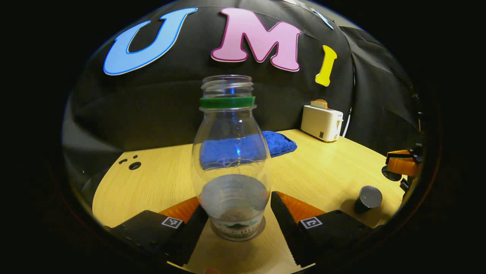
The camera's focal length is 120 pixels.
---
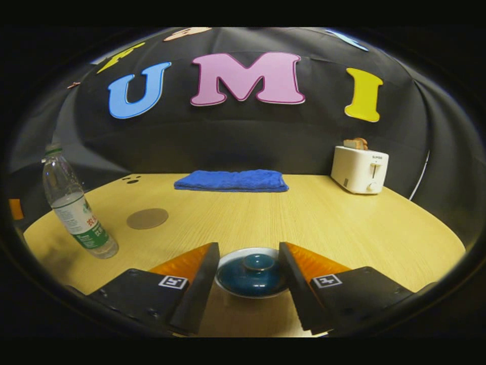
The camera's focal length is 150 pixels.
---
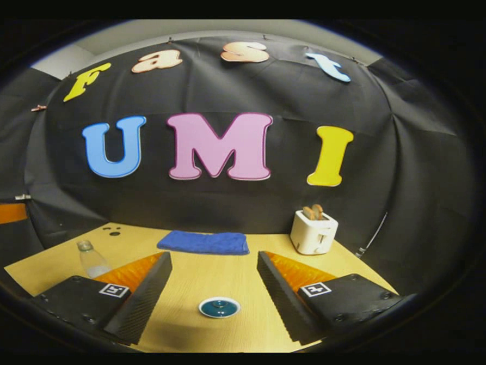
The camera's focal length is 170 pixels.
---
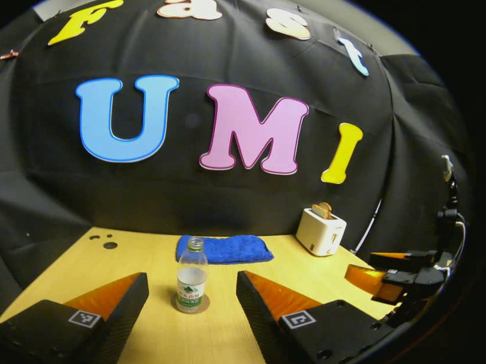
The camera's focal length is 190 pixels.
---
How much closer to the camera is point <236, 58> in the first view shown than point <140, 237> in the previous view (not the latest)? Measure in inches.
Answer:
11.3 in
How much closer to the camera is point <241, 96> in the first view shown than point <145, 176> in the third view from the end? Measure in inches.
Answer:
21.1 in
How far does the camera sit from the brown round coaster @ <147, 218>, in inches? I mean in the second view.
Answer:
approx. 11.3 in
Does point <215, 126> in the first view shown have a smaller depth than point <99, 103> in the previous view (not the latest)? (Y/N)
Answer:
Y
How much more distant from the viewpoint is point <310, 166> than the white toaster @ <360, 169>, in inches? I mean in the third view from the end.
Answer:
approx. 8.2 in
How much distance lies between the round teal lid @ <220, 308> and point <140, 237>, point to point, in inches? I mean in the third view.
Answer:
approx. 20.8 in
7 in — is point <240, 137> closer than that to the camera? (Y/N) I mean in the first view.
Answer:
Y
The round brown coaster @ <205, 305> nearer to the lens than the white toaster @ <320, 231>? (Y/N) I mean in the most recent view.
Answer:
Y
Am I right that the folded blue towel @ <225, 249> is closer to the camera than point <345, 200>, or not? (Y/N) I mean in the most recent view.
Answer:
Y
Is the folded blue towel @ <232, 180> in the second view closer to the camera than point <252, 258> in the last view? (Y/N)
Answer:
Y
